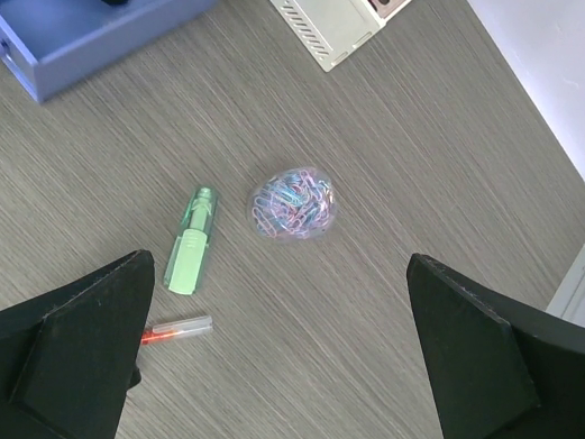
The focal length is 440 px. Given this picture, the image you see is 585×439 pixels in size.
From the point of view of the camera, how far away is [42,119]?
0.310 metres

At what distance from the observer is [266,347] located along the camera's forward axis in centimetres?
36.4

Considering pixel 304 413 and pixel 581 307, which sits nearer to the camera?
pixel 304 413

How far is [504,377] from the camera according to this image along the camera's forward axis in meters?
0.084

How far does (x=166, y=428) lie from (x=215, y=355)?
0.061m

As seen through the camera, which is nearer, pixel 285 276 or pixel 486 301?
pixel 486 301

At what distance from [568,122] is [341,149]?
337mm

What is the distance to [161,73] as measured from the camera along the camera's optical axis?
13.82 inches

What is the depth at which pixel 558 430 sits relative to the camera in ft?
0.225

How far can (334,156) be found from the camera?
16.27 inches

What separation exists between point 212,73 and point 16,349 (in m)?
0.331

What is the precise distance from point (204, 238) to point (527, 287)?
1.255 feet

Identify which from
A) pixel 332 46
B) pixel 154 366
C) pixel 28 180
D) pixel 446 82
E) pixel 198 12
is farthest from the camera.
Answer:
pixel 446 82

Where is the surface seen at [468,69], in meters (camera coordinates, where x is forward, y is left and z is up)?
(0.507, -0.205, 0.175)

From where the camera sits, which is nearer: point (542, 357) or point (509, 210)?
point (542, 357)

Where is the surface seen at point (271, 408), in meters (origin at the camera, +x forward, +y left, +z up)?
(0.359, 0.017, -0.153)

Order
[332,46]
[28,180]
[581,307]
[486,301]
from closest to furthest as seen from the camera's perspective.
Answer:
[486,301]
[28,180]
[332,46]
[581,307]

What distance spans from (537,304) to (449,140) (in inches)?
8.62

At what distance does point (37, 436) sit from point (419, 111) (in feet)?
1.485

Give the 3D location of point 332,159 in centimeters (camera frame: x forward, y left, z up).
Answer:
(41.2, -3.8, 5.6)

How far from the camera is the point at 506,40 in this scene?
533mm

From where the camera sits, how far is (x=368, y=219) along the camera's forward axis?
16.60 inches

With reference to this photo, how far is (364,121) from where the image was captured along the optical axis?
0.433m
